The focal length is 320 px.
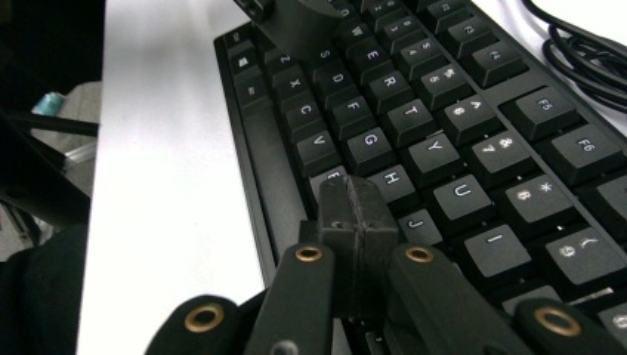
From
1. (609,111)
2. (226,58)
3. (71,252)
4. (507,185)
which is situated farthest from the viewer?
(71,252)

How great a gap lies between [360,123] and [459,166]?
4.1 centimetres

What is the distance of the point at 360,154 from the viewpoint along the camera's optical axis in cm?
12.4

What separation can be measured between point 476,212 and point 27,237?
4.351 feet

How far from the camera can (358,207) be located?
0.259ft

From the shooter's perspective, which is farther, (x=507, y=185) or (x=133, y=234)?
(x=133, y=234)

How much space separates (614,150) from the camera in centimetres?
9.7

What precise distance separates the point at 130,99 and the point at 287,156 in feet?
0.471

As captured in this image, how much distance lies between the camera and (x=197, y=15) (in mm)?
244

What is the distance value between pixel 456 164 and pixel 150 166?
157 millimetres

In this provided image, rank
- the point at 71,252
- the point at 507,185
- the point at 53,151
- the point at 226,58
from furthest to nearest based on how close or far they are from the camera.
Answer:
the point at 53,151 → the point at 71,252 → the point at 226,58 → the point at 507,185

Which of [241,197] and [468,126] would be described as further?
[241,197]

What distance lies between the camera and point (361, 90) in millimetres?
145

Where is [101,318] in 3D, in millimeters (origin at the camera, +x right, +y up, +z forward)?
(-94, -63, 142)

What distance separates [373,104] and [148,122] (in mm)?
142

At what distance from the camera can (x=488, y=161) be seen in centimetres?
10.7

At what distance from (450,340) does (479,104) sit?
9.9 cm

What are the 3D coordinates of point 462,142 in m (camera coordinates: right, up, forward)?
(0.054, 0.013, 0.117)

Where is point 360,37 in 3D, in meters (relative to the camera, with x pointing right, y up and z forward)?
(0.023, 0.068, 0.155)

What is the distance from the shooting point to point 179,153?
0.178 m

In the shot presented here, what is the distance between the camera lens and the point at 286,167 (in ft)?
0.436

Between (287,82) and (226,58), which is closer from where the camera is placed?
(287,82)

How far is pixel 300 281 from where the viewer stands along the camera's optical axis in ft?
0.192
